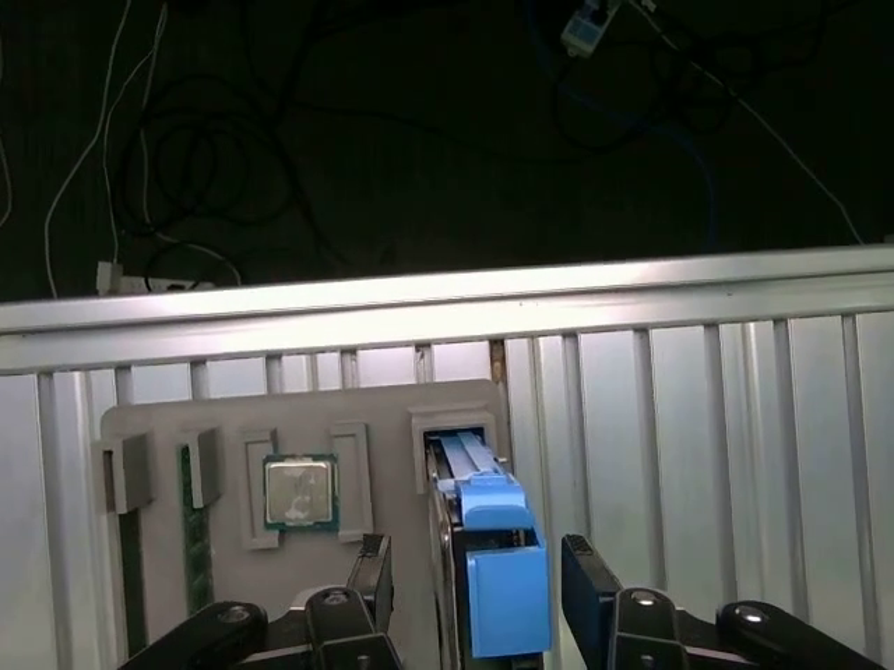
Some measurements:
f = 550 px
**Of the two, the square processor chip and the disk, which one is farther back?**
The square processor chip

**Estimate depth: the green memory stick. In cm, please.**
25.8 cm

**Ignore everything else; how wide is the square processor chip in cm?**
3.6 cm

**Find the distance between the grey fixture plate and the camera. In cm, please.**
28.8 cm

